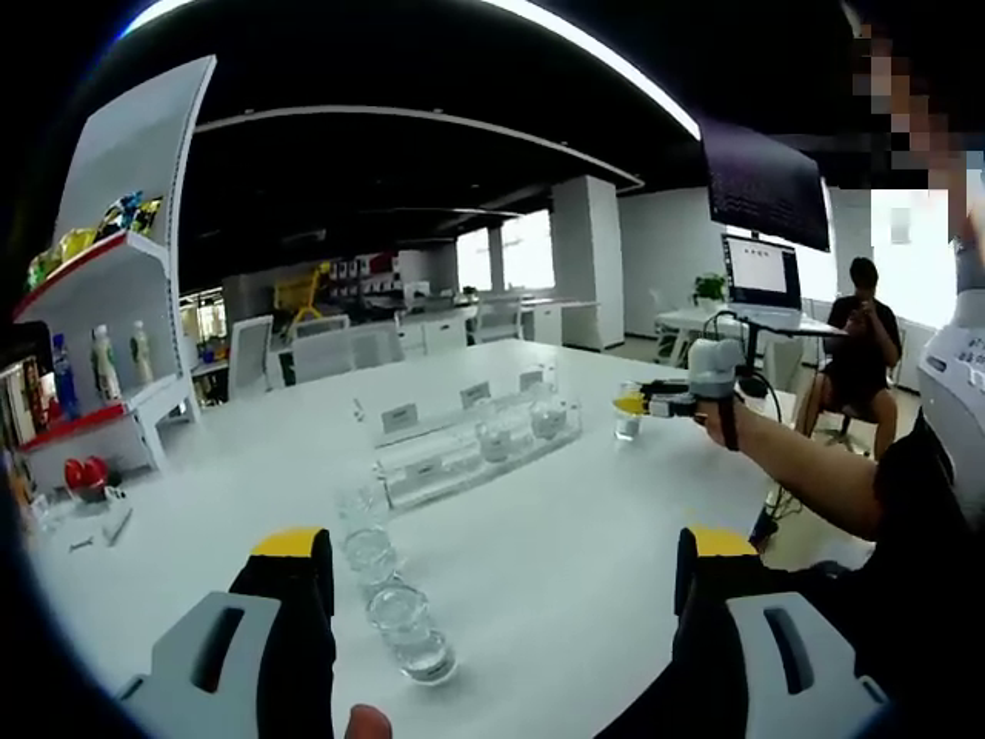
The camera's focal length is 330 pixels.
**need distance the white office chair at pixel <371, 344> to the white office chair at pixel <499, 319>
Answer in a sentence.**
It's about 192.4 cm.

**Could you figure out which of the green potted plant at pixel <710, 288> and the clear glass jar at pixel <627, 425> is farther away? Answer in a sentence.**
The green potted plant, it's more distant.

